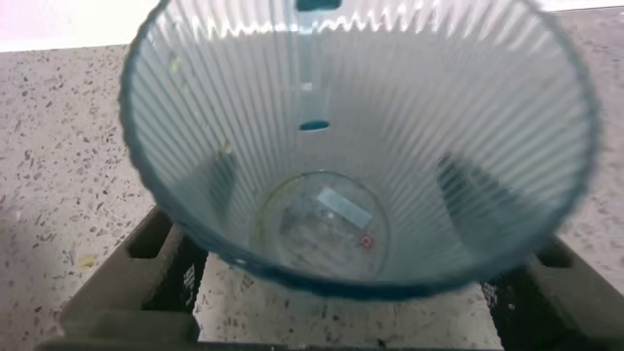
Query: Say the depth of the spot at (95,106). Report lengths in centimeters. Answer in JSON.
Result: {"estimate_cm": 18.5}
Query: Tell me which of the spot at (593,30) and the spot at (109,202) sits nearer to the lens. Answer in JSON.
Result: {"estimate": "spot at (109,202)"}
Query: How much farther into the scene does the spot at (604,251) lie than the spot at (33,334) in centimeters? Answer in JSON.
Result: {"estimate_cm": 2.1}
Query: What's the distance from my viewpoint to the spot at (320,180) in centimeters? Answer in JSON.
Result: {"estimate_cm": 16.7}
Query: How far from the camera would you say the spot at (606,160) is in centimeters? Answer in JSON.
Result: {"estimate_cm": 17.5}
Query: Could you work out the distance between the spot at (95,106) and the spot at (33,334) in centimeters? Answer in JSON.
Result: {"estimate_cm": 12.1}
